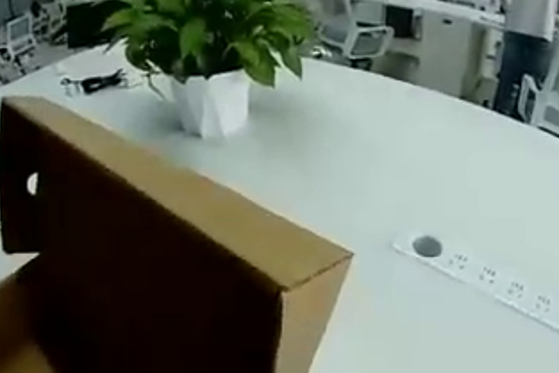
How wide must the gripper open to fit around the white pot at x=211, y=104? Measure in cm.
13
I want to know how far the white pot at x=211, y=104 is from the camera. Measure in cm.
64
